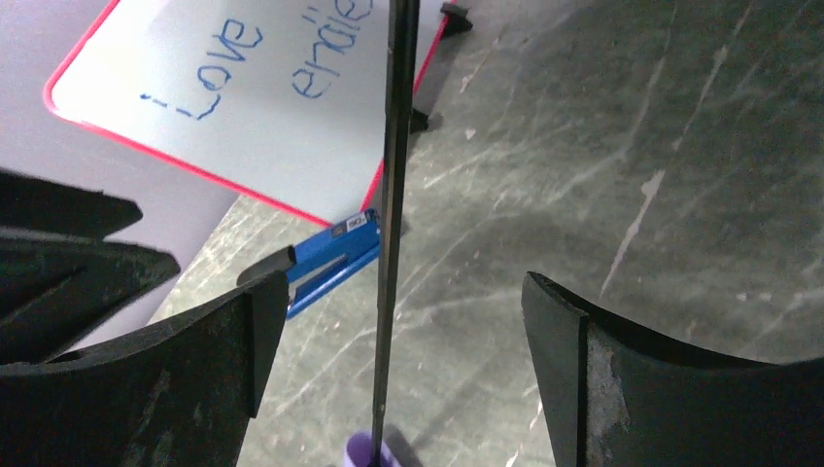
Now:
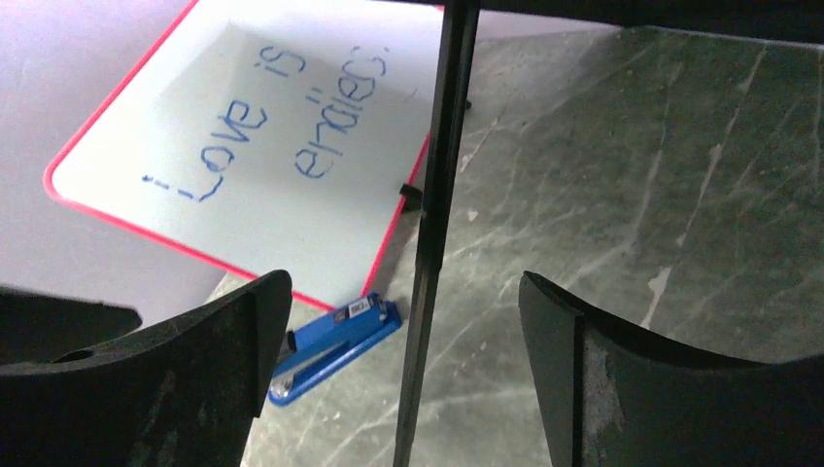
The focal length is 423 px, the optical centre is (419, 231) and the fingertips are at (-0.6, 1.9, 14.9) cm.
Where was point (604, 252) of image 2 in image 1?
[599, 160]
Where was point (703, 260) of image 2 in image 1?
[698, 161]
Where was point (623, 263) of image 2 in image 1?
[617, 169]
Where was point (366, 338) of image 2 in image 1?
[365, 252]
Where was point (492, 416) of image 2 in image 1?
[482, 317]
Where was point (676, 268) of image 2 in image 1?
[670, 170]
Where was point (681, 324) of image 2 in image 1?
[671, 223]
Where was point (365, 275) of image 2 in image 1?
[364, 193]
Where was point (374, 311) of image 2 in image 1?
[371, 225]
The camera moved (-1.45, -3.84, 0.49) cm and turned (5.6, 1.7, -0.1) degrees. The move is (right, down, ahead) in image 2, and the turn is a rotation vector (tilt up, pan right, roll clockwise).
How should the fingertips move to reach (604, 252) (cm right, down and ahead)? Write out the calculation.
Same point in image 1: (599, 160)
Lens distortion: small
Corrected for the turn = (599, 160) rotated by (-5.6, -1.7, 0.1) degrees = (582, 203)
Shift in y = 203 - 252 = -49 px
Pixels from centre = 203 - 231 = -28 px
Depth = (focal length · move down - pixels from centre · move ahead) / shift = (423 · (-3.84) - (-28) · 0.49) / (-49) = (-1624.32 - (-13.72)) / (-49) = -1610.6 / (-49) = 32.9 cm
Right of the camera = (x - centre x) · depth / focal length = (604 - 419) · 32.9 / 423 = 14.4 cm
Down from the camera = (y - centre y) · depth / focal length = (252 - 231) · 32.9 / 423 = 1.6 cm
Offset = (right, down, depth) - fingertips = (14.4, 1.6, 32.9) - (-0.6, 1.9, 14.9) = (15.0, -0.3, 18.0) cm
If I closed now, would that point be between the fingertips? no
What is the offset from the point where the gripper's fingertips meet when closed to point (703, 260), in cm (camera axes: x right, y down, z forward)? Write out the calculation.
Same point in image 1: (698, 161)
Lens distortion: small
Corrected for the turn = (698, 161) rotated by (-5.6, -1.7, 0.1) degrees = (677, 204)
Shift in y = 204 - 260 = -56 px
Pixels from centre = 204 - 231 = -27 px
Depth = (focal length · move down - pixels from centre · move ahead) / shift = (423 · (-3.84) - (-27) · 0.49) / (-56) = (-1624.32 - (-13.23)) / (-56) = -1611.09 / (-56) = 28.8 cm
Right of the camera ≈ 19.6 cm
Down from the camera ≈ 2.0 cm
Offset = (right, down, depth) - fingertips = (19.6, 2.0, 28.8) - (-0.6, 1.9, 14.9) = (20.2, 0.1, 13.9) cm
If I closed now, would that point be between the fingertips? no
